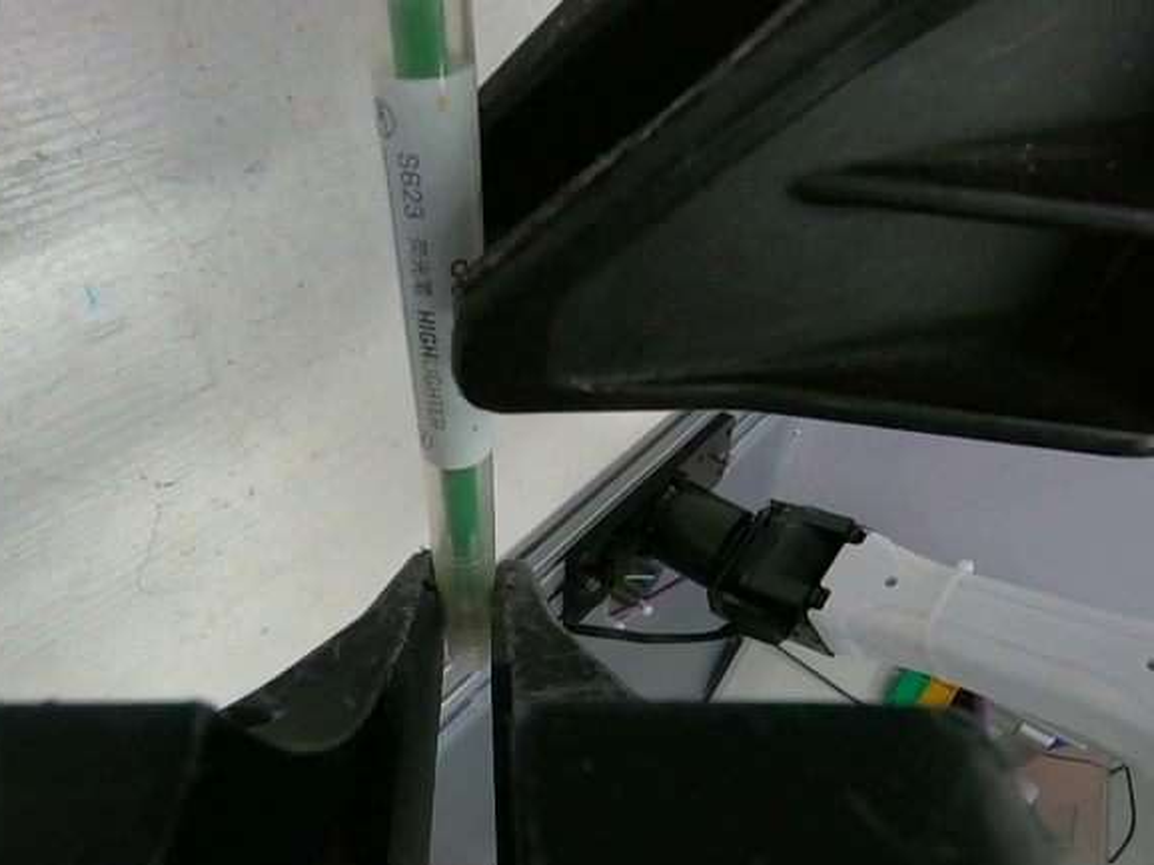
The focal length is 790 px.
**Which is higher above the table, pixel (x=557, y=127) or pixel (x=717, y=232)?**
pixel (x=717, y=232)

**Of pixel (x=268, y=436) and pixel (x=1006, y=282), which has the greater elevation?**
pixel (x=1006, y=282)

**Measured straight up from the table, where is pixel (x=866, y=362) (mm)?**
approx. 180 mm

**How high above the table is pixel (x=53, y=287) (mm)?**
approx. 0 mm

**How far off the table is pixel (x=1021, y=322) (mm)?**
approx. 190 mm

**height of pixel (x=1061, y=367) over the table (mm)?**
approx. 196 mm

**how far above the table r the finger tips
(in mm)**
approx. 126 mm

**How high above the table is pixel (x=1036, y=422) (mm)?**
approx. 196 mm

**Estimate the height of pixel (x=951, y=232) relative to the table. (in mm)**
approx. 183 mm

